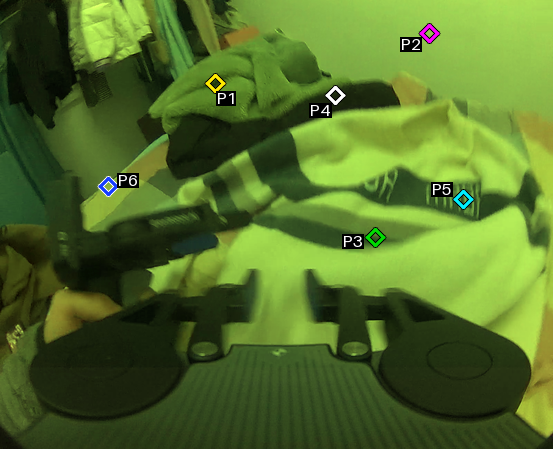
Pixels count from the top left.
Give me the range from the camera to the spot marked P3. 33.4 centimeters
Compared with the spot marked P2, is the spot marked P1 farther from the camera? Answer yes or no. no
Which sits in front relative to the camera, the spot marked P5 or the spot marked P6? the spot marked P5
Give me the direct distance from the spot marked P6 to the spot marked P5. 97.5 centimeters
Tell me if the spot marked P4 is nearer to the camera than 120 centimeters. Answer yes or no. yes
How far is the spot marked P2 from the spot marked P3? 174.4 centimeters
